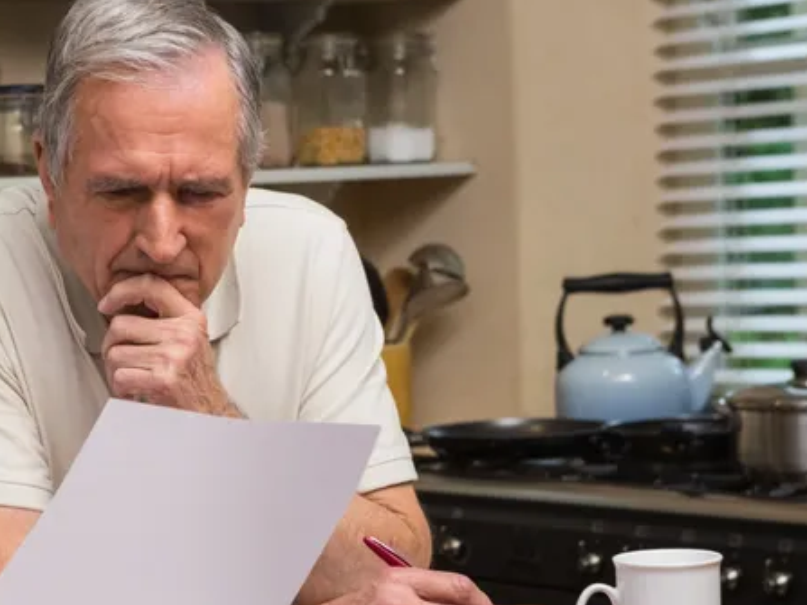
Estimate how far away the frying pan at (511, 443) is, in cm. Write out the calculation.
Edges: (419, 434), (599, 434)
Physical span ≈ 31.1 cm
Span in pixels = 599 - 419 = 180 px
Focal length ≈ 1980 px
Depth = focal length × physical span / span in pixels = 1980 × 31.1 / 180 = 342.1 cm
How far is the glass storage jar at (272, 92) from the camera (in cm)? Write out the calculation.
Edges: (266, 32), (279, 167)
Physical span ≈ 25.9 cm
Span in pixels = √((279 - 266)² + (167 - 32)²) = 136 px
Depth = focal length × physical span / span in pixels = 1980 × 25.9 / 136 = 377.1 cm
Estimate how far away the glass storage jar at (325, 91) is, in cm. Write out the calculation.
Edges: (330, 33), (329, 165)
Physical span ≈ 25.9 cm
Span in pixels = √((330 - 329)² + (165 - 33)²) = 132 px
Depth = focal length × physical span / span in pixels = 1980 × 25.9 / 132 = 388.5 cm
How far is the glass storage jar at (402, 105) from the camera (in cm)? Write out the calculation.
Edges: (405, 30), (403, 163)
Physical span ≈ 26.4 cm
Span in pixels = √((405 - 403)² + (163 - 30)²) = 133 px
Depth = focal length × physical span / span in pixels = 1980 × 26.4 / 133 = 393.0 cm
